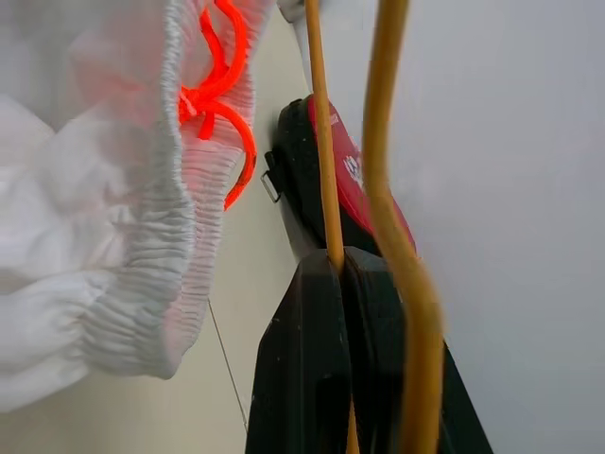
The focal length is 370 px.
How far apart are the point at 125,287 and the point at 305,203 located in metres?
0.325

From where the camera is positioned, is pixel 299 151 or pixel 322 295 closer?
pixel 322 295

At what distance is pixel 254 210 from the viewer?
38.2 centimetres

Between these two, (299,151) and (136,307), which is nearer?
(136,307)

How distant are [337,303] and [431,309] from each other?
0.016m

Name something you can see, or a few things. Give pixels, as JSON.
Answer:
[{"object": "orange drawstring", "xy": [221, 108]}]

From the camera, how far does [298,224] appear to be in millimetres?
463

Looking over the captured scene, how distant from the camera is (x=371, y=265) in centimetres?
7.5

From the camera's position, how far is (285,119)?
431 millimetres

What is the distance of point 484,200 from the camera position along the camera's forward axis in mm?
559

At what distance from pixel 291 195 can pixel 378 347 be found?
14.88 inches

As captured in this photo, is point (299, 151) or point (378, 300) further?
point (299, 151)

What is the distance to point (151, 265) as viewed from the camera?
83mm

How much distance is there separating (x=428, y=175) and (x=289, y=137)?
273 millimetres

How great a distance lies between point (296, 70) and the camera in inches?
23.76

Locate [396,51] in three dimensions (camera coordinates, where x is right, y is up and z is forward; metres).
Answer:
(0.013, 0.024, 0.050)

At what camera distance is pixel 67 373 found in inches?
3.39

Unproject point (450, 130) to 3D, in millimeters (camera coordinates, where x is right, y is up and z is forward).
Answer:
(232, 149, 564)
